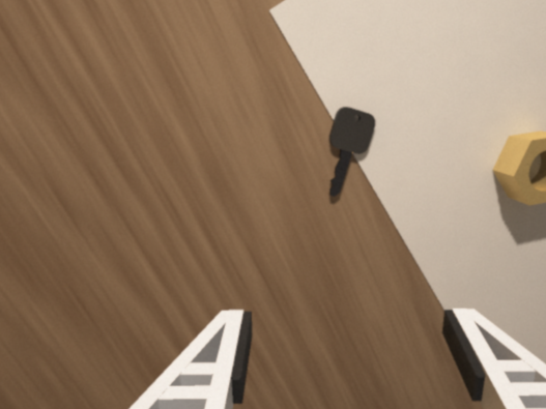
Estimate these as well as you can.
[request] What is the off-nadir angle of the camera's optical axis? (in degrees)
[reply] approx. 19°
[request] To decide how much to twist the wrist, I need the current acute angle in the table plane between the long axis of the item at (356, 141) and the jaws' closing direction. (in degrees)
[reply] approx. 73°
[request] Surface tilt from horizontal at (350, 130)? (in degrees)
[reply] approx. 0°
